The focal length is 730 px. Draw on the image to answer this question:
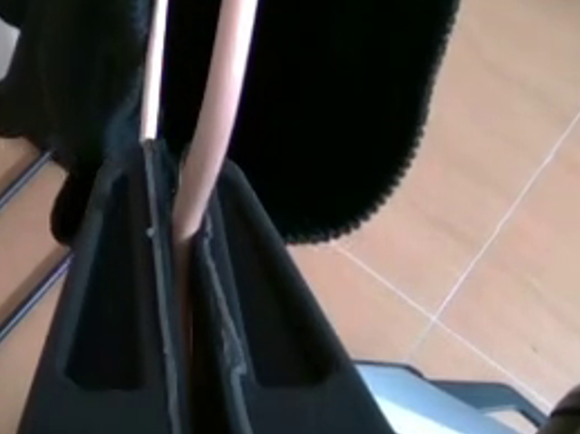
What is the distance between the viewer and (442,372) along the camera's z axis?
1197 millimetres

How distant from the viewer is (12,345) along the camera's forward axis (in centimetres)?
109.1

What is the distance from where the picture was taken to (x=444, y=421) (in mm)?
1004

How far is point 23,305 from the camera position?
110.8 centimetres

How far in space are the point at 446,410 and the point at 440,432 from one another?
0.033 m

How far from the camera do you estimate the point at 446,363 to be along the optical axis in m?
1.203

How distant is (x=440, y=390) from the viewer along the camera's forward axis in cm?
102.8

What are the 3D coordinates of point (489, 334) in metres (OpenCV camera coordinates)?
(0.297, 0.182, 1.235)

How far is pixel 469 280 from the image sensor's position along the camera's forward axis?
126.9 cm

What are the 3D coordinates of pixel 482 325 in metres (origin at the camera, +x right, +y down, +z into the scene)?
(0.288, 0.169, 1.239)

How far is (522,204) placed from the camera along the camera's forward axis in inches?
52.87

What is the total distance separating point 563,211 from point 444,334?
313 mm

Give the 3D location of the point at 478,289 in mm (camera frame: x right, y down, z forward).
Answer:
(287, 115, 1264)

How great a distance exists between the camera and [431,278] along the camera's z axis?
125.9 cm
